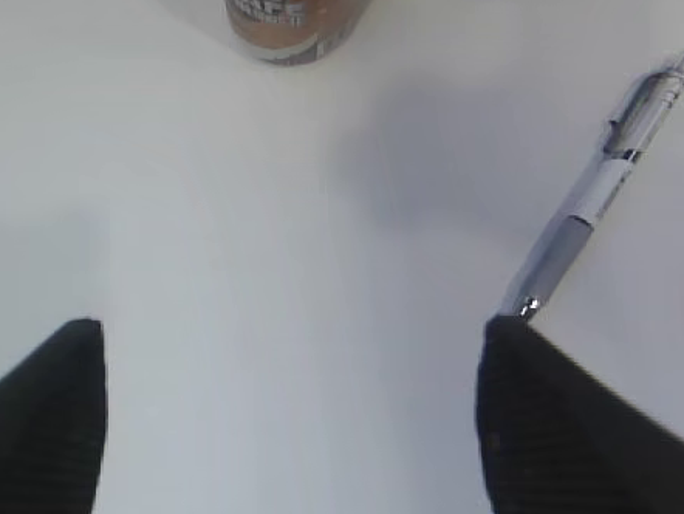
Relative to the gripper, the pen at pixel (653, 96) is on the right.
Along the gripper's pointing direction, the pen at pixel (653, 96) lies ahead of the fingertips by 22.4 cm.
